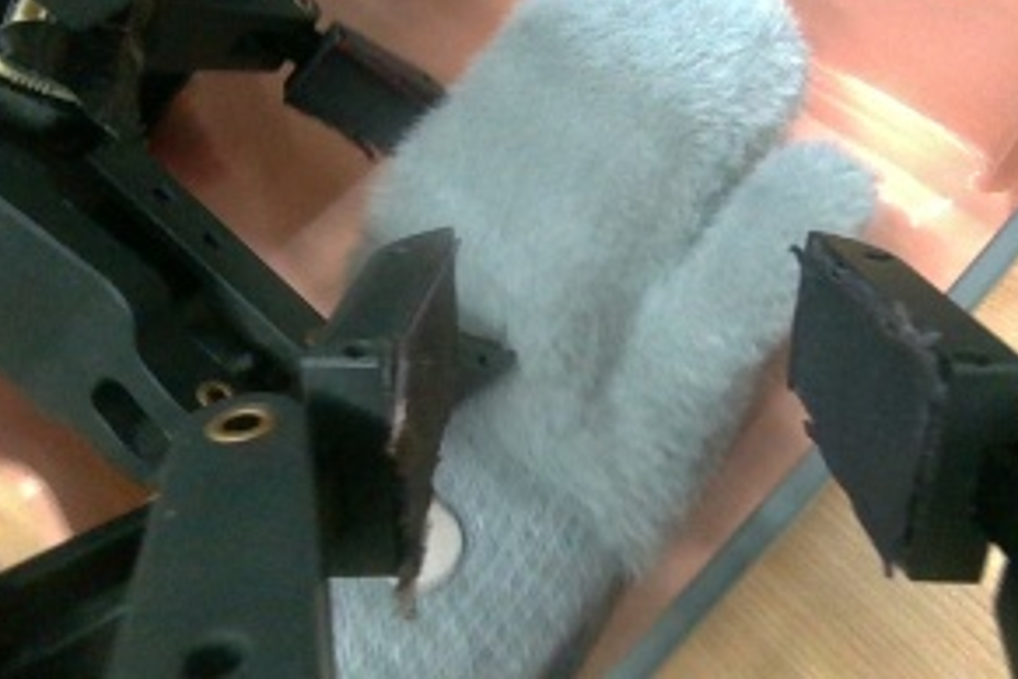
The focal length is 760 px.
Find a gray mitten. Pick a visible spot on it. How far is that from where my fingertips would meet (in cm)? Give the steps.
Where the fingertips would meet: at (611, 302), depth ≈ 11.2 cm
Gray mitten: at (596, 162), depth ≈ 15.8 cm
Forward = object depth - fingertip depth = 15.8 - 11.2 = 4.6 cm
Right of the fingertips ≈ 0.0 cm
Down from the fingertips ≈ -2.6 cm
Distance = √(forward² + right² + down²) = √(4.6² + 0.0² + (-2.6)²) = 5.3 cm
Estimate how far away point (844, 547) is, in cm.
18.8
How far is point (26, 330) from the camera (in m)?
0.103
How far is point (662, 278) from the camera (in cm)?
15.0
